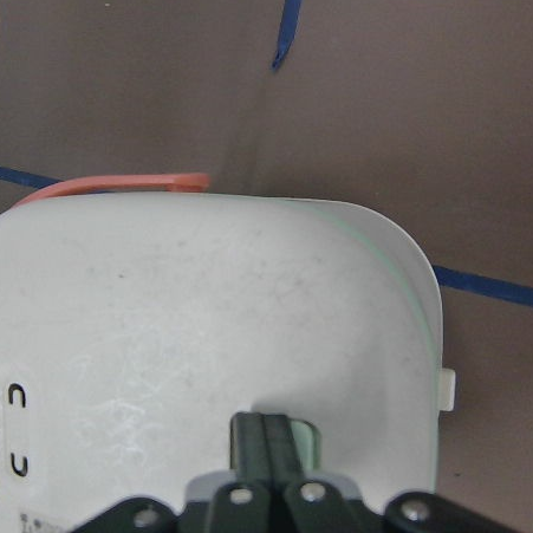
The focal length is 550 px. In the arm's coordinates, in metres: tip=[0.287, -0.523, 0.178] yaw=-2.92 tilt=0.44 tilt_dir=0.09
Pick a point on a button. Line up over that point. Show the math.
Button: at (316, 444)
Spot straight below the gripper: (372, 335)
Gap right in the picture ≈ 0.015 m, after correcting for the viewing angle (in raw pixels, the point is left of the landing spot)
Gap up in the picture ≈ 0.002 m
Picture right, in the arm's axes = (cos(yaw), sin(yaw)) = (cos(-2.92), sin(-2.92)) = (-0.976, -0.220)
Picture up, in the arm's axes = (-sin(yaw), cos(yaw)) = (0.220, -0.976)
Move = gap right * picture right + gap up * picture up = 0.015 * (-0.976, -0.220) + 0.002 * (0.220, -0.976) = (-0.014, -0.005) m
Target = tip + move = (0.287, -0.523) + (-0.014, -0.005) = (0.273, -0.528) m
Distance to move = sqrt((-0.014)^2 + (-0.005)^2) = 0.015 m
Already lined up (within 0.02 m)? 0.015 < 0.02, so yes
